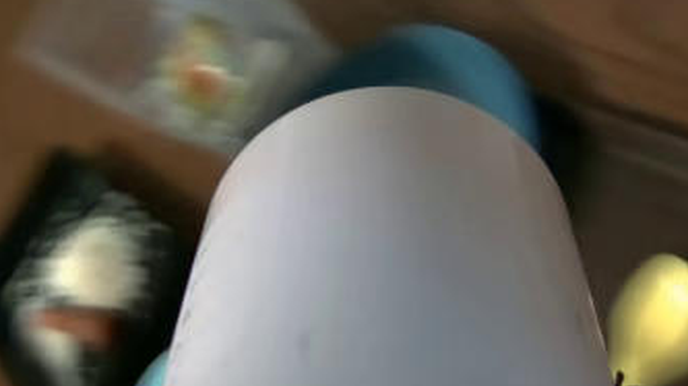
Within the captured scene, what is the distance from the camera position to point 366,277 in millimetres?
81

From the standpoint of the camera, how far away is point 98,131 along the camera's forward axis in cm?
72.2

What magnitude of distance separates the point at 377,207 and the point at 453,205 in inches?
0.42

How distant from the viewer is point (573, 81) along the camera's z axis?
15.99 inches

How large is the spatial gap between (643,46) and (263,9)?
280 mm

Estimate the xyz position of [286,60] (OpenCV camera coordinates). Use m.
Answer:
(-0.040, -0.093, 0.476)

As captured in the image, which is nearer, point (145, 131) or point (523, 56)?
point (523, 56)

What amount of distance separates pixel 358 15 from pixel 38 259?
0.40 meters

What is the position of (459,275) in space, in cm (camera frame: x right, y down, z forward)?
(1.4, 1.0, 8.2)

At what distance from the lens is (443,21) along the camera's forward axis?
489 mm

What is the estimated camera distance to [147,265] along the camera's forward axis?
1.886ft

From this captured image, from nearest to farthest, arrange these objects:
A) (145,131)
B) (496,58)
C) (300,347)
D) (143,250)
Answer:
(300,347) < (496,58) < (143,250) < (145,131)

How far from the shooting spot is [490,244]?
88mm

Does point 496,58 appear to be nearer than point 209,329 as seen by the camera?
No

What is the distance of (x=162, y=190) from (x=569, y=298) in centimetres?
55.6

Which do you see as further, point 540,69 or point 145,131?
point 145,131

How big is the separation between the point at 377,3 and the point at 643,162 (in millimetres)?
263

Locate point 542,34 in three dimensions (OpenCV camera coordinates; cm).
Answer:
(12.9, -10.3, 43.1)

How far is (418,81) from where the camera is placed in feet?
1.43

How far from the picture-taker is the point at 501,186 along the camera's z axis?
3.86 inches

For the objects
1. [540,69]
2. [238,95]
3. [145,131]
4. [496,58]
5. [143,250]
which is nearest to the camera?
[496,58]

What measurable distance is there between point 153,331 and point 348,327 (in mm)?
492

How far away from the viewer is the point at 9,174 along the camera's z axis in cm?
80.6
